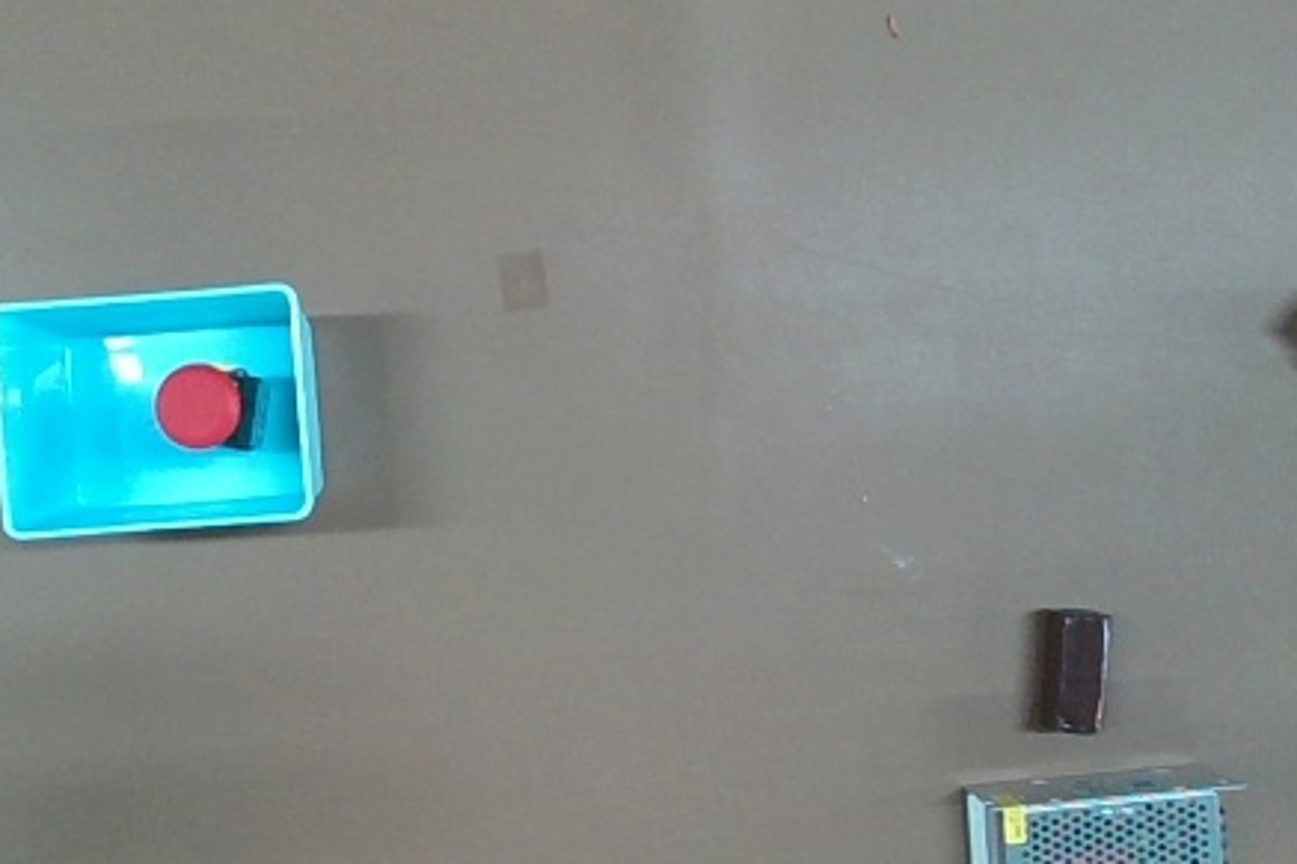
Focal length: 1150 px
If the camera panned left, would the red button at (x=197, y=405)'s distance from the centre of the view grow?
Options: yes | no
no
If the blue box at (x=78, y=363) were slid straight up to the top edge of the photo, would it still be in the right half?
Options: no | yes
no
